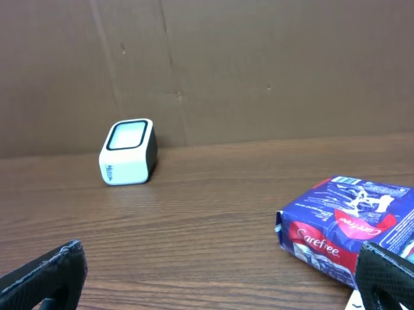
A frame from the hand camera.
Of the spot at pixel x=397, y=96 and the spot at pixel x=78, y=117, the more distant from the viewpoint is the spot at pixel x=78, y=117.
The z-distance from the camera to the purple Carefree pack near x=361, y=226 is 255 millimeters.
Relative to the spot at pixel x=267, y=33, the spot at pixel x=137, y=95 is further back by 103 millimeters.
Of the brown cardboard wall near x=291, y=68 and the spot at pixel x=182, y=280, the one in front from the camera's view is the spot at pixel x=182, y=280.
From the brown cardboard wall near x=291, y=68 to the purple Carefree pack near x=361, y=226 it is 391 millimeters.
